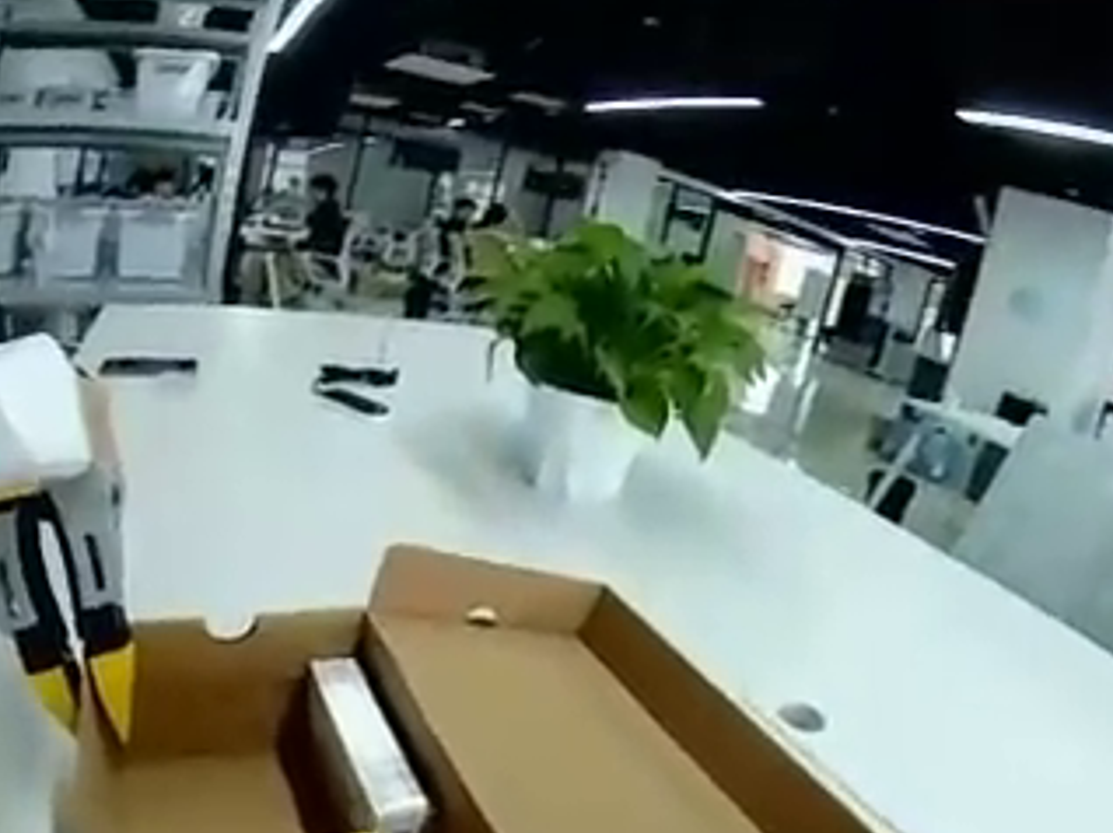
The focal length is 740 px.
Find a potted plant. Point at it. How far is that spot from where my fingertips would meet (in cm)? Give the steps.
Where the fingertips would meet: pixel (667, 821), depth: about 12.8 cm
Potted plant: pixel (628, 341), depth: about 80.2 cm
Ahead = object depth - fingertip depth = 80.2 - 12.8 = 67.4 cm
Right of the fingertips: about 1.4 cm
Down from the fingertips: about -25.4 cm
Total distance = sqrt(ahead^2 + right^2 + down^2) = sqrt(67.4^2 + 1.4^2 + (-25.4)^2) = 72.0 cm
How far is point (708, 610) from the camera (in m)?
0.71
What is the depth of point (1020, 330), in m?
4.88
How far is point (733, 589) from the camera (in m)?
0.76
